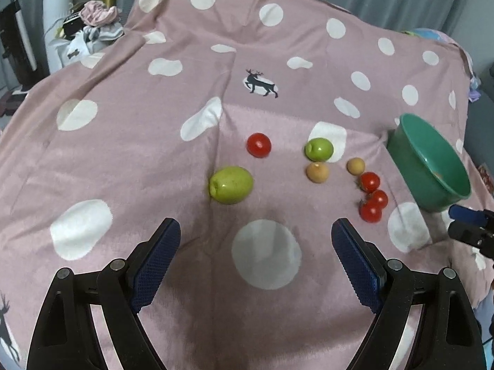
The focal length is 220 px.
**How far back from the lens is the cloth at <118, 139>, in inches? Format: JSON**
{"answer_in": 8.8}

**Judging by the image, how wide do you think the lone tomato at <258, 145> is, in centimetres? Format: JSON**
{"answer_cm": 3.1}

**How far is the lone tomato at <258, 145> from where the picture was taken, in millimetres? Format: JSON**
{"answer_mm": 257}

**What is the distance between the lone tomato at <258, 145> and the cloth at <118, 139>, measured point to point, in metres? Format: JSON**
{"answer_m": 0.174}

